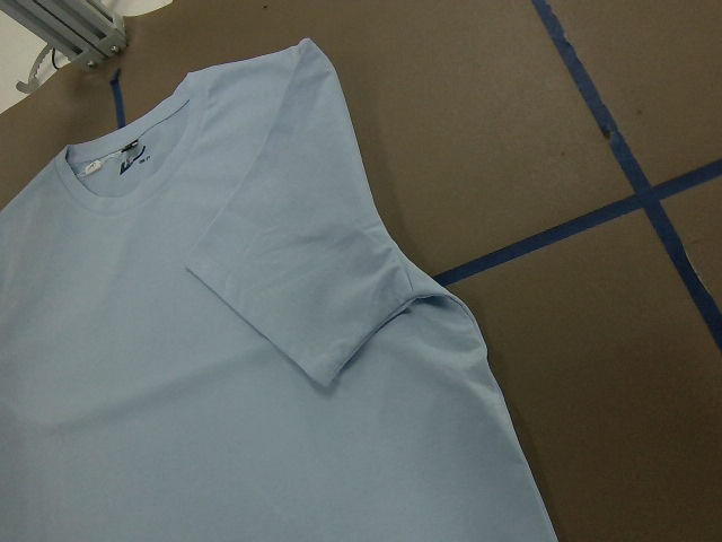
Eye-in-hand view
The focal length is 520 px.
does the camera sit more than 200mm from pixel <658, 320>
Yes.
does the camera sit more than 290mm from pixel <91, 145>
Yes.
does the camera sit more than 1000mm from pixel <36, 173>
No.
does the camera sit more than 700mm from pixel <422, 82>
No.
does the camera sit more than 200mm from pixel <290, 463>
Yes.
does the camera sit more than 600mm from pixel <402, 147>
No.
